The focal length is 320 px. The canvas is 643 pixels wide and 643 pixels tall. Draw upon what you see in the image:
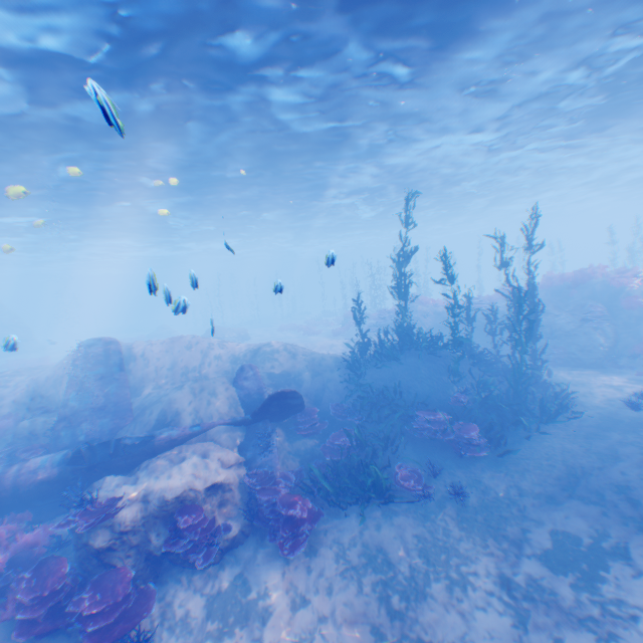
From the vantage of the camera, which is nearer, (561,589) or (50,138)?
(561,589)

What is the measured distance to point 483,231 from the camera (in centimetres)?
7350

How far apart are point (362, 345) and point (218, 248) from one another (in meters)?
47.8

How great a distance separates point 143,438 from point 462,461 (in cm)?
1052

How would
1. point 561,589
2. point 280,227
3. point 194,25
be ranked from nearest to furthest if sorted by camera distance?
point 561,589, point 194,25, point 280,227

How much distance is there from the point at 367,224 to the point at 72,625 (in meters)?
45.7

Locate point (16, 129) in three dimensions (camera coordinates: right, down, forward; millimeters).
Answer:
(-12122, -7649, 12781)

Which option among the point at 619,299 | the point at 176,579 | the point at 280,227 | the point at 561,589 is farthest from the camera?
the point at 280,227

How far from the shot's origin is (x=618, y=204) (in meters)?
51.7

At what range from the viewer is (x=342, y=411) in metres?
12.9

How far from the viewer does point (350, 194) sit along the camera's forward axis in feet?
92.5

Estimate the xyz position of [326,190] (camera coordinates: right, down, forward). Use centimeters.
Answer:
(37, -1066, 2614)

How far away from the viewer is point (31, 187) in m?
19.0

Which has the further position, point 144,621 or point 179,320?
point 179,320

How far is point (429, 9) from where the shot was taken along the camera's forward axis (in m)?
8.96

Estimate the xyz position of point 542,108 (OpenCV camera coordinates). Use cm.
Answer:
(1068, -1034, 1557)

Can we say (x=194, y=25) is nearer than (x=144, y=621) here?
No

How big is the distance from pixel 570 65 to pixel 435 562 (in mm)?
17558

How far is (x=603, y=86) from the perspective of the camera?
14164 mm

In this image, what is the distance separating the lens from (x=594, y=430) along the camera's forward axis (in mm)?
9891

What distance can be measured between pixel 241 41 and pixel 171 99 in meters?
4.06

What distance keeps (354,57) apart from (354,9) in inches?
76.8

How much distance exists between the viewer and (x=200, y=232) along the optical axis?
39.0m
